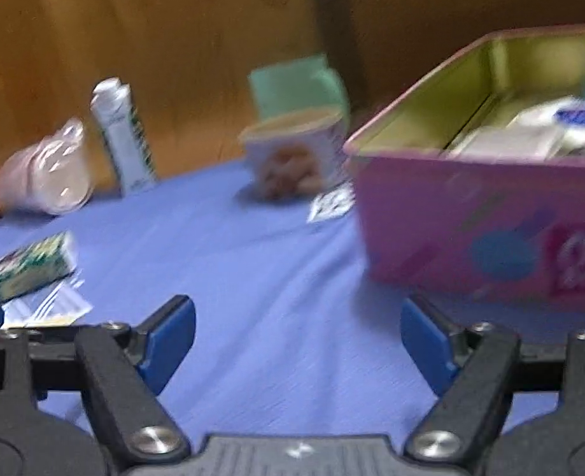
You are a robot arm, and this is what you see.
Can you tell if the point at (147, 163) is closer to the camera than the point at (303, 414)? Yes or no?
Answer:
no
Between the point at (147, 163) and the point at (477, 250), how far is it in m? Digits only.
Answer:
0.418
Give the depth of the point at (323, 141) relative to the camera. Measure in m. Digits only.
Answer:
0.351
